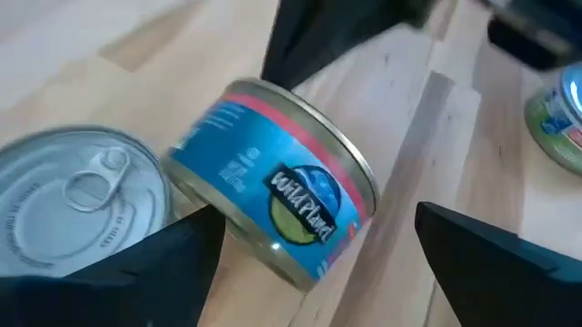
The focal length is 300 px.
<question>Which side would I find the tin at 264,159 on relative to my fingers, left or right?</question>
<answer>left</answer>
<question>Given the wrist camera frame, should the end effector be moved up or down to point directly at the tin at 264,159?</question>
<answer>up</answer>
<question>Depth of the tin at 264,159 from the viewer?</question>
<answer>9.1 cm</answer>
